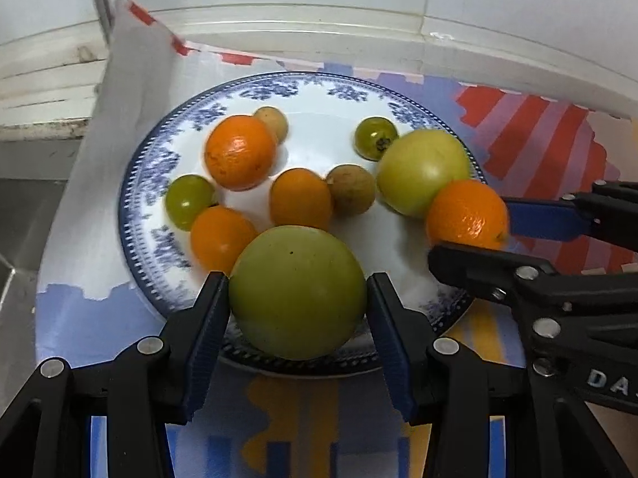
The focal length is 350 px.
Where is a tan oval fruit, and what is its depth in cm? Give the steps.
Pixel: (352, 187)
Endpoints: (345, 164), (360, 213)
Apparent span = √((360 - 345)² + (213 - 164)²) = 51 px
True span ≈ 2.7 cm
Depth = focal length × true span / apparent span = 350 × 2.7 / 51 = 18.5 cm
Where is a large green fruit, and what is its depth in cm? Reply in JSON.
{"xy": [296, 283], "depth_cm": 9.9}
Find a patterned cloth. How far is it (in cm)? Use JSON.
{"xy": [277, 459], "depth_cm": 10.9}
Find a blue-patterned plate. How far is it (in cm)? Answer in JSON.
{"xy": [324, 108], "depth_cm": 24.4}
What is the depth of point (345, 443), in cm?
11.4
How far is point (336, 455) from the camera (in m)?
0.11
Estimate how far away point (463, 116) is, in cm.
25.3
